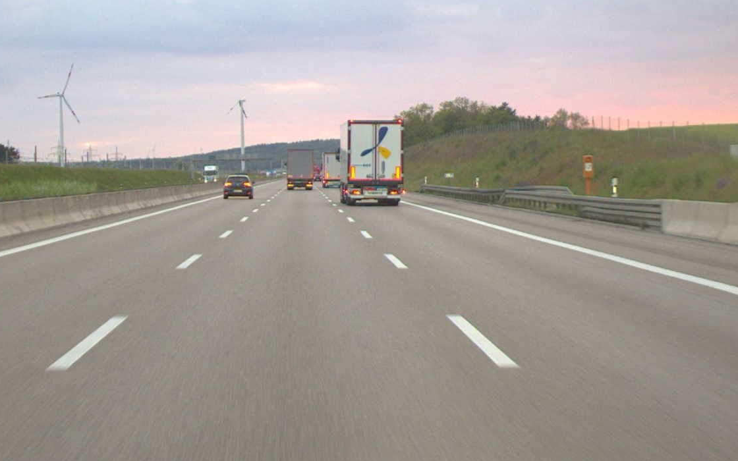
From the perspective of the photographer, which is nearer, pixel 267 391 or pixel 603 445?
pixel 603 445

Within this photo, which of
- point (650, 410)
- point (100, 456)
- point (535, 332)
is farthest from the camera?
point (535, 332)

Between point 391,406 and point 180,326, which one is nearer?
point 391,406

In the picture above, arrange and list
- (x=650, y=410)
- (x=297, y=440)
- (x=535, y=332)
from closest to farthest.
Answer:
(x=297, y=440)
(x=650, y=410)
(x=535, y=332)

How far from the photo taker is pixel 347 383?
619 inches

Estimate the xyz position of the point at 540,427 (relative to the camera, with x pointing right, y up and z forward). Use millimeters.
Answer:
(991, -1131, 13100)

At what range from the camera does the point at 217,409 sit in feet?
45.7

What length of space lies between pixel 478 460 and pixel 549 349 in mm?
7123

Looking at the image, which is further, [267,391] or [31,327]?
[31,327]

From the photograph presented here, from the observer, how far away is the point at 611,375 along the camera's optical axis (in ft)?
54.3

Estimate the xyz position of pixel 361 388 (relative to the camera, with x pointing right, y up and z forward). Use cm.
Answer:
(-5, -107, 1552)

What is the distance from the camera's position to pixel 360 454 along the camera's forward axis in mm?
11840

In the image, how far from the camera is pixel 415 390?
15.1m

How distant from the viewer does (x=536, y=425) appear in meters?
13.2

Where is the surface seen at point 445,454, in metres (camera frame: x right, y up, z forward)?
(0.40, -1.17, 11.92)

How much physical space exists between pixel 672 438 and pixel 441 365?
4447 millimetres

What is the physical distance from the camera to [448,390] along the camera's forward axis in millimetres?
15178

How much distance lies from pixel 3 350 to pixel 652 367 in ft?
16.9

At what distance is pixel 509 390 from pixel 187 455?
13.5 ft

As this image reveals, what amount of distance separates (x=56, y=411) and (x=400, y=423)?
7.07 ft

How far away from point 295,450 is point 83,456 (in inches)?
44.8

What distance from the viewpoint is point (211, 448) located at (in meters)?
12.2

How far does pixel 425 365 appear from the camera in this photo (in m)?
17.1
